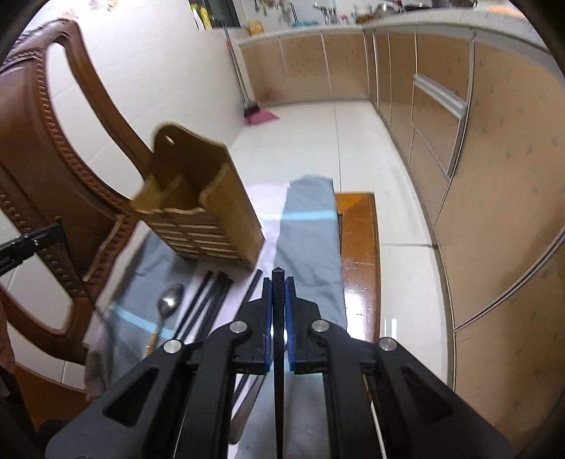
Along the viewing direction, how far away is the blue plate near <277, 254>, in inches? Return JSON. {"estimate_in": null}
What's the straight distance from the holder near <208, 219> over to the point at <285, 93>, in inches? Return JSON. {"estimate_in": 82.0}
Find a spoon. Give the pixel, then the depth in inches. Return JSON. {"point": [169, 303], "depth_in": 11.2}
